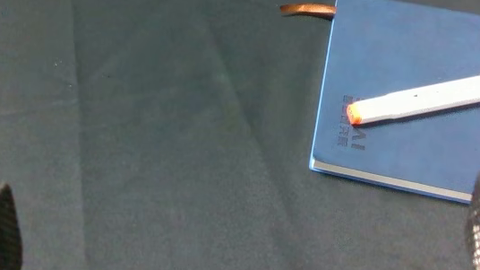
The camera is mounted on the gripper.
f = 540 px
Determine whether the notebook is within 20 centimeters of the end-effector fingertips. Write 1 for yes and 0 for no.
0
